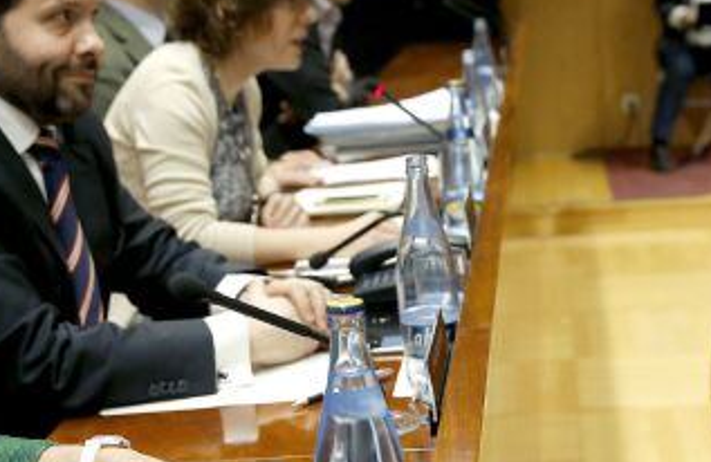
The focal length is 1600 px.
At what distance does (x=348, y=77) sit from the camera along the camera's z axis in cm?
539

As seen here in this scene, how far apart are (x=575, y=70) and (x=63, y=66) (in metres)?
5.88

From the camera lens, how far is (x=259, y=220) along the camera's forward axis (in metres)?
3.36

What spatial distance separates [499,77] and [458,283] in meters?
2.74

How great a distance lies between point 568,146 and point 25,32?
594 cm

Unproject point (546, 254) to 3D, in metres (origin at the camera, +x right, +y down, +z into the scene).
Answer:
(0.72, 0.09, 6.04)

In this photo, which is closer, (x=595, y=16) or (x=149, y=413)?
(x=149, y=413)

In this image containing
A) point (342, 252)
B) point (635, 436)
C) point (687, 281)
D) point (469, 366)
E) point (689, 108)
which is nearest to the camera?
point (469, 366)

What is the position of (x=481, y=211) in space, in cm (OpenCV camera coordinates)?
(21, -3, 266)

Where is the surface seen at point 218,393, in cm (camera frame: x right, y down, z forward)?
(-17, 20, 201)

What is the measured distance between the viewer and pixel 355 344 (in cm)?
142

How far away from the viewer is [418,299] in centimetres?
223

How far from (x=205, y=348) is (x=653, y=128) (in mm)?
5670

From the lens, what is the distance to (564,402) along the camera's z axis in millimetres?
4145

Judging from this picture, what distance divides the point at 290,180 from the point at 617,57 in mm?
4681

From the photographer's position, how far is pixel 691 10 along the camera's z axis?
7397mm

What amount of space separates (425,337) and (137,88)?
159 cm

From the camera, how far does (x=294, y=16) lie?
3506 millimetres

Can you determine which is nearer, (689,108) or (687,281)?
(687,281)

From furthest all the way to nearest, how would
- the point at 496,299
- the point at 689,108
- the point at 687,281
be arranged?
the point at 689,108 > the point at 687,281 > the point at 496,299

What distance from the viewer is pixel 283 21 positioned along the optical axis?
137 inches

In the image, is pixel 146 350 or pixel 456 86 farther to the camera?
pixel 456 86

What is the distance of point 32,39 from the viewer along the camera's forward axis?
234 cm
